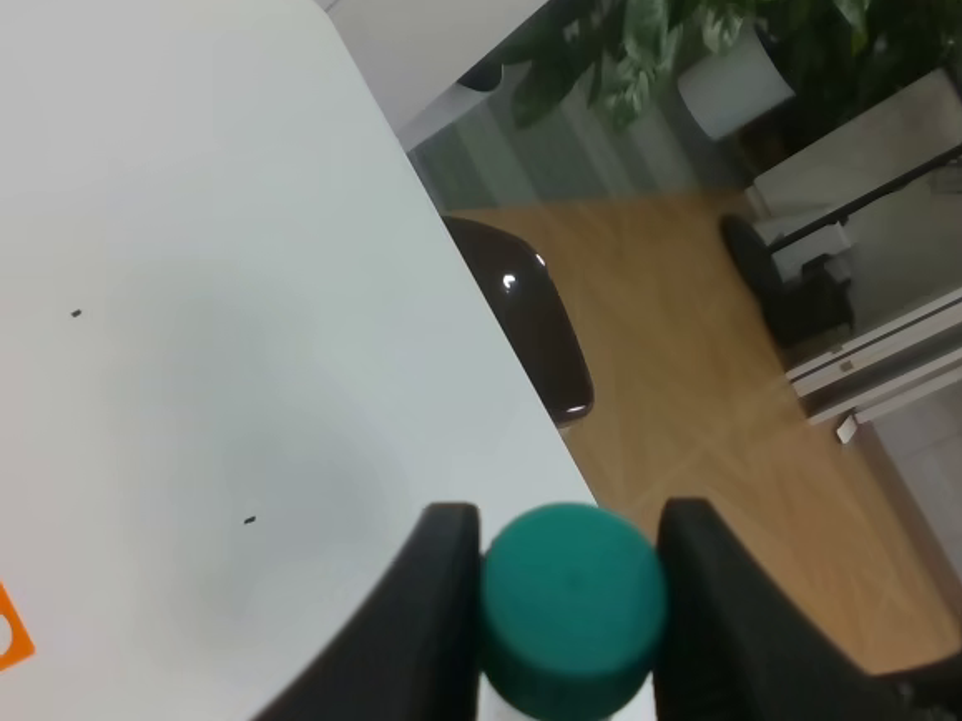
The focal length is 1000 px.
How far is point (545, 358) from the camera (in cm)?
126.7
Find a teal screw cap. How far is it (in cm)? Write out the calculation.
Pixel: (574, 612)
Endpoints: (482, 612), (665, 612)
Apparent span = 665 - 482 = 183 px
Physical span ≈ 2.0 cm
Distance from the camera = focal length * physical span / apparent span = 1000 * 2.0 / 183 = 10.9 cm
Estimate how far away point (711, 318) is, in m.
3.274
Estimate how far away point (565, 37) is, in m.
1.702
